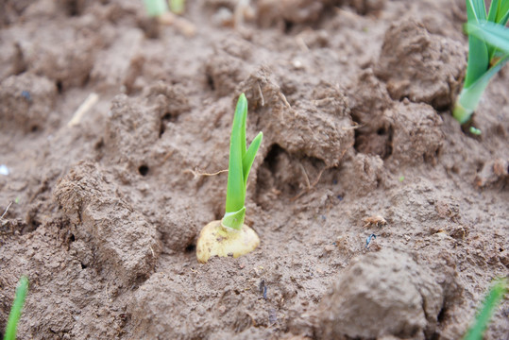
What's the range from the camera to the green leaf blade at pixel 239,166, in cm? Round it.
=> 24 centimetres.
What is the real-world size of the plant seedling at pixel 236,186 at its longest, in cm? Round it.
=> 7 centimetres.
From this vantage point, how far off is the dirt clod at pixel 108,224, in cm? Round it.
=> 25 centimetres.
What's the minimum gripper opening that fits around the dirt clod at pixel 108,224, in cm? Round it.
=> 3 centimetres.
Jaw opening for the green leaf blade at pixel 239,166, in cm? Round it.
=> 1 centimetre.
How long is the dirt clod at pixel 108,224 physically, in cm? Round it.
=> 5 centimetres.
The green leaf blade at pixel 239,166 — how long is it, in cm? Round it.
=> 5 centimetres.
